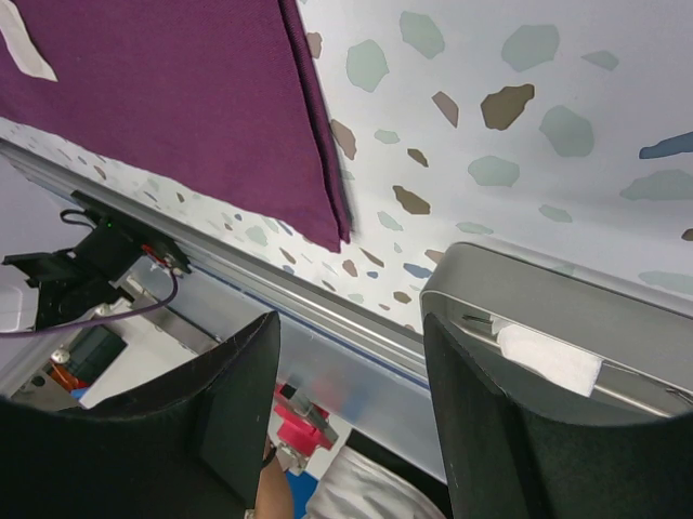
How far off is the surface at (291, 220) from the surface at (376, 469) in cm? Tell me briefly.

About 89.5 cm, straight-line.

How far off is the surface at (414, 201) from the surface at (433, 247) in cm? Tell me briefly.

About 3.1 cm, straight-line.

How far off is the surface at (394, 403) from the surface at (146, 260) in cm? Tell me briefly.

About 44.7 cm, straight-line.

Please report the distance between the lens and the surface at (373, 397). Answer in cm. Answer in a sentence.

The depth is 55.3 cm.

